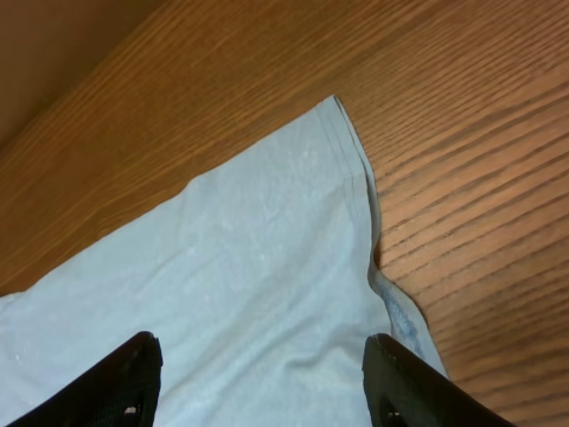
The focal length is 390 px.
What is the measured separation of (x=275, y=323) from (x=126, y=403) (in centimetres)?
19.8

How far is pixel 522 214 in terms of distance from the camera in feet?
0.72

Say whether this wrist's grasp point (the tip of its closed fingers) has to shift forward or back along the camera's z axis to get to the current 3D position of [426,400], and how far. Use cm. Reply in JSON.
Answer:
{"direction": "back", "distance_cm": 3.2}

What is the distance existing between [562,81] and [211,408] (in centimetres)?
30.3

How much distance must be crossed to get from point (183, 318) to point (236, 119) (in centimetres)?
16.3

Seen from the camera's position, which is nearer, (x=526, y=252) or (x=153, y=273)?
(x=526, y=252)

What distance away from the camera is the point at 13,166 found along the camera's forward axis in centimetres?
41.7

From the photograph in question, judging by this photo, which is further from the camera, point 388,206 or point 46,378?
point 46,378

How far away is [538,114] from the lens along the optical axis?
0.22 meters

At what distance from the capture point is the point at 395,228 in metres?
0.24

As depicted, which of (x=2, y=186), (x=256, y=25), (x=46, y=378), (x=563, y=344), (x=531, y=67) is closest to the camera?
(x=563, y=344)

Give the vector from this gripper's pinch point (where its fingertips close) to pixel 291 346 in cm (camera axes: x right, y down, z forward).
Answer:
(1.0, 5.5, 16.4)

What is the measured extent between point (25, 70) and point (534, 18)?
428 mm

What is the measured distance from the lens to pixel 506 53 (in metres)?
0.24

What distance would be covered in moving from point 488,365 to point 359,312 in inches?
2.90

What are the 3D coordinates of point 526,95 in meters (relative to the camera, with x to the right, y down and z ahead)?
(0.139, -0.068, 0.228)

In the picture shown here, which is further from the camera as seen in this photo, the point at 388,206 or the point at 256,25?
the point at 256,25

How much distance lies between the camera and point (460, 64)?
245 mm

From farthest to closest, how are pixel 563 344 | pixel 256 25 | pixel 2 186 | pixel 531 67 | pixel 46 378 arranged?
pixel 2 186 > pixel 46 378 > pixel 256 25 > pixel 531 67 > pixel 563 344

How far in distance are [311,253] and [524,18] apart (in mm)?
192

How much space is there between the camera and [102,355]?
0.32 meters

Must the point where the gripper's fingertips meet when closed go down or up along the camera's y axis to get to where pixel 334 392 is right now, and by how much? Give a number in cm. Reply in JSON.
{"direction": "down", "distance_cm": 7.7}

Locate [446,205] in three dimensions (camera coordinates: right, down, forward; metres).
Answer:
(0.096, -0.005, 0.236)

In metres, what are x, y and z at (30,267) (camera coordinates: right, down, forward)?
(-0.262, 0.056, 0.378)

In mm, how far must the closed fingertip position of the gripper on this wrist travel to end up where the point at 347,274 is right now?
164

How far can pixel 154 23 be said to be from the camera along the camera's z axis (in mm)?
360

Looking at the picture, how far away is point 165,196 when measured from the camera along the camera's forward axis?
1.057 ft
